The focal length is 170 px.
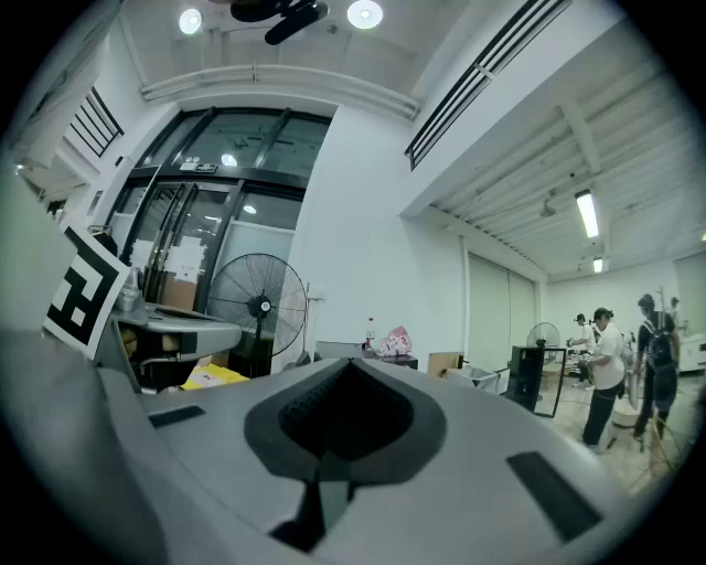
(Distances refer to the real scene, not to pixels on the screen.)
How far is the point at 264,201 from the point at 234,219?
46.1 centimetres

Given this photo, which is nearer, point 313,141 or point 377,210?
point 377,210

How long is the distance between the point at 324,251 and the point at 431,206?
1610 millimetres

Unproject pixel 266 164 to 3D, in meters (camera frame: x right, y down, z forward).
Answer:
(-1.318, -1.724, 2.060)

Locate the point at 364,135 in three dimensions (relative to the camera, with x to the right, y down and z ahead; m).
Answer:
(0.173, -2.245, 2.122)

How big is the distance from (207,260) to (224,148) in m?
1.934

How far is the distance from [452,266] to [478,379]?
145.9 centimetres

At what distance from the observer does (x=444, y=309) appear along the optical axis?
6.436 ft

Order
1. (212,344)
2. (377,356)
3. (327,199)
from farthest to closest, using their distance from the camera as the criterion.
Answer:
(327,199) → (377,356) → (212,344)

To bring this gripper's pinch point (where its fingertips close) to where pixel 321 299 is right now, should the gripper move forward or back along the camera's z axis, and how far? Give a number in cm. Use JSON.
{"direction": "forward", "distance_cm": 145.7}

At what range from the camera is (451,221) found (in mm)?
2163

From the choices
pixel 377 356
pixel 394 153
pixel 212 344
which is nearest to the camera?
pixel 212 344

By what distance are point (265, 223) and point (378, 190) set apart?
1.512m

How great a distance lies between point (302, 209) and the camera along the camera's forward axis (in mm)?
1660

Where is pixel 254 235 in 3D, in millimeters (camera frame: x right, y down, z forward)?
(-1198, -522, 1804)

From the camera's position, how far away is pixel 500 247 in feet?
8.214

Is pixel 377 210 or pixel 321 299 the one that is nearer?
pixel 321 299

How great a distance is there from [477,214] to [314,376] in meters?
2.827

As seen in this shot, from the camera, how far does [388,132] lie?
2289mm

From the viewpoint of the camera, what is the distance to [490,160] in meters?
1.162

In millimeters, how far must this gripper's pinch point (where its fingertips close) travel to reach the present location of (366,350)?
1080

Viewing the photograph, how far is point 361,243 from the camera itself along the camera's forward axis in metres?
1.778

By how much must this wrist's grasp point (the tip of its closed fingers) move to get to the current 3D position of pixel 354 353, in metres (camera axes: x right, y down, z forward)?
(0.014, 0.404, 0.856)

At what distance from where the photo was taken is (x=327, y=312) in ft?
5.111

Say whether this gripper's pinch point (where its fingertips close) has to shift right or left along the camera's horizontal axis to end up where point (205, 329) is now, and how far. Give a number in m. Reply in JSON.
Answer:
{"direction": "left", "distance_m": 0.109}

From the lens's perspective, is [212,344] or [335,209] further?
[335,209]

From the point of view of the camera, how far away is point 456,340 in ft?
6.409
